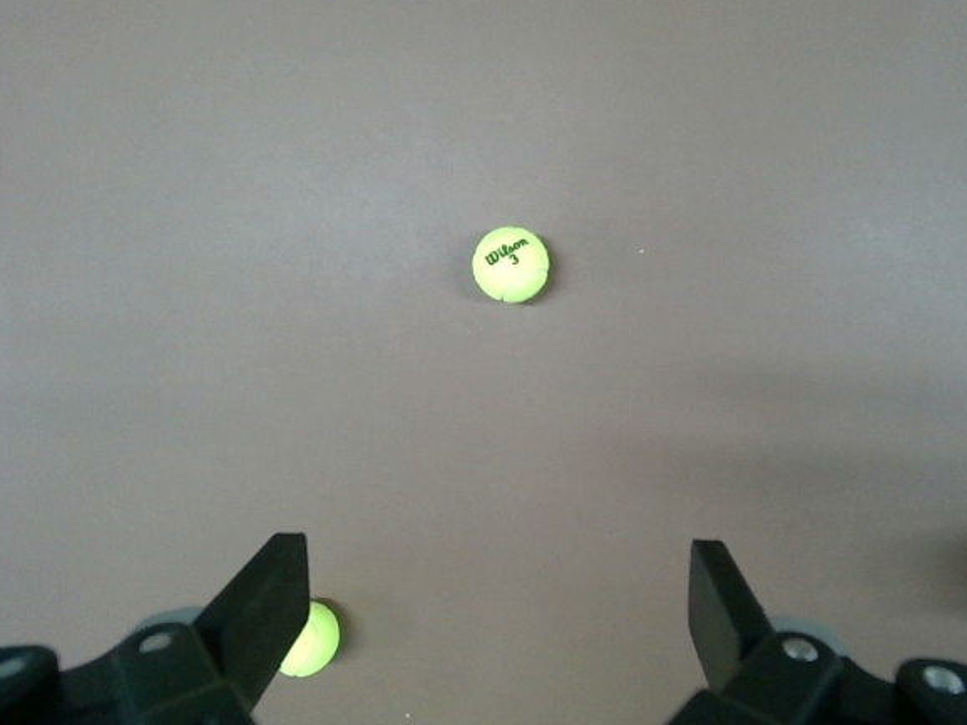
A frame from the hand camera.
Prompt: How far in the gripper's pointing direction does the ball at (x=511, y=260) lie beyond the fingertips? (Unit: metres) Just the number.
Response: 0.410

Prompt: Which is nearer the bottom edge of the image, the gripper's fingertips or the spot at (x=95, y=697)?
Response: the spot at (x=95, y=697)

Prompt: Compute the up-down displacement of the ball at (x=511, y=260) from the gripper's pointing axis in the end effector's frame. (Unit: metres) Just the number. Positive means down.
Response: -0.088

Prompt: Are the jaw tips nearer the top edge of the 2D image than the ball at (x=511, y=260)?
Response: no

